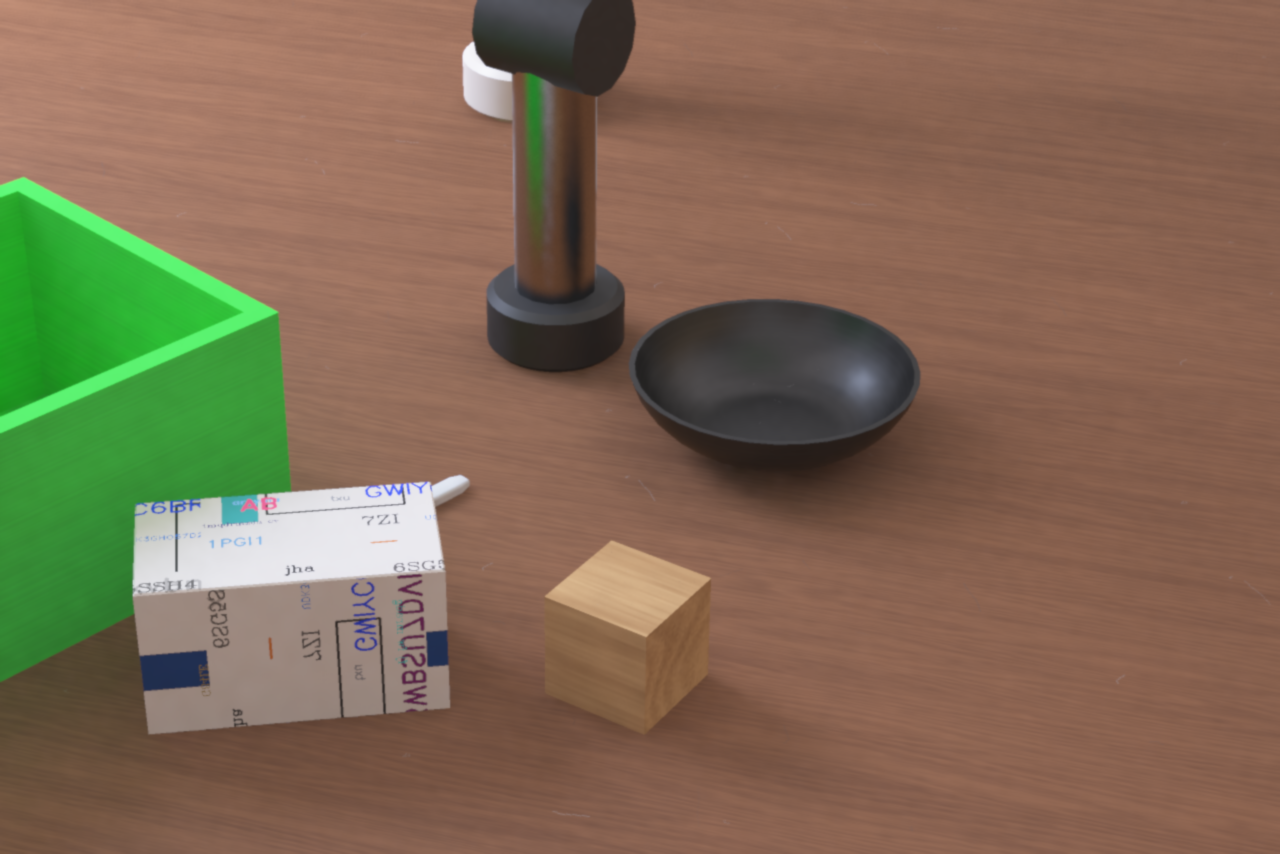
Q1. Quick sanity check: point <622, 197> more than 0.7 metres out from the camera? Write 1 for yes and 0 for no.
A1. 1

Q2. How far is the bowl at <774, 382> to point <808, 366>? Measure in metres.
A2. Approx. 0.020 metres

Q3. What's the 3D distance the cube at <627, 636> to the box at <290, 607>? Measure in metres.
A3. Approx. 0.141 metres

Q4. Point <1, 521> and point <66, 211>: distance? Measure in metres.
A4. Approx. 0.215 metres

